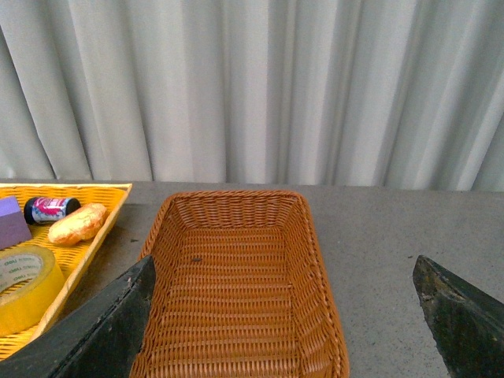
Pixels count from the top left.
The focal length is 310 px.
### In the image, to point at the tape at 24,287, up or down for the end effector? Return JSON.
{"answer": "down"}

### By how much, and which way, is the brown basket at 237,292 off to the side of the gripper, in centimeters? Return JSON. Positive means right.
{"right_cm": -2.9}

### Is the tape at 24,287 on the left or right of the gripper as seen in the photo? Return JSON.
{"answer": "left"}

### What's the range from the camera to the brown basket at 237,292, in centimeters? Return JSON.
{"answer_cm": 43.2}

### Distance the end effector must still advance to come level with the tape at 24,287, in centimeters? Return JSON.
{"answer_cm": 19.0}

